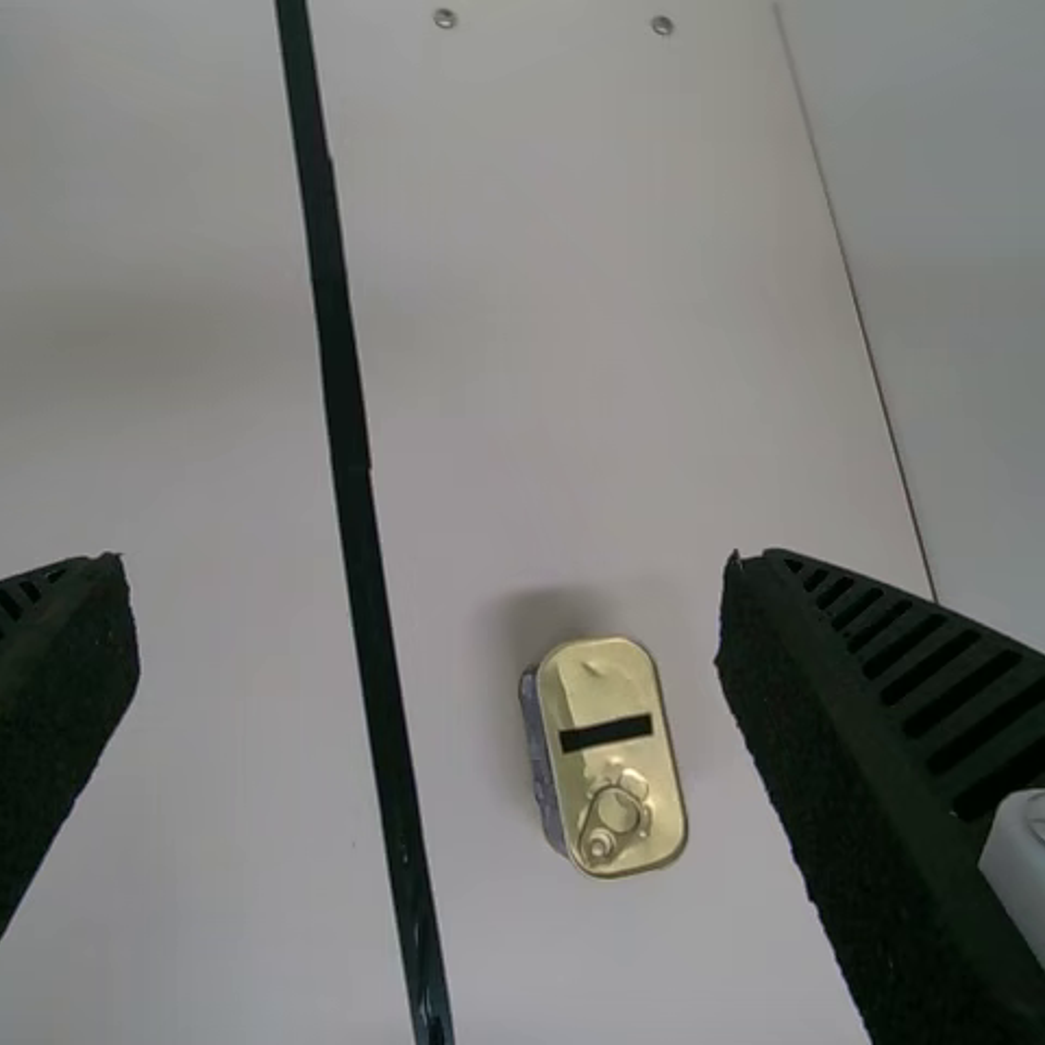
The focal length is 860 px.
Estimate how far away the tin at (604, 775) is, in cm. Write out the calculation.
Real size ≈ 10.0 cm
Edge pixels: (578, 641), (625, 876)
Apparent size = sqrt((625 - 578)^2 + (876 - 641)^2) = 240 px
Distance from the camera = focal length * real size / apparent size = 860 * 10.0 / 240 = 35.8 cm
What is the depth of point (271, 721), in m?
0.39
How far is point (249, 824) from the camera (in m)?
0.38
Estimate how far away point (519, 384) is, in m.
0.46
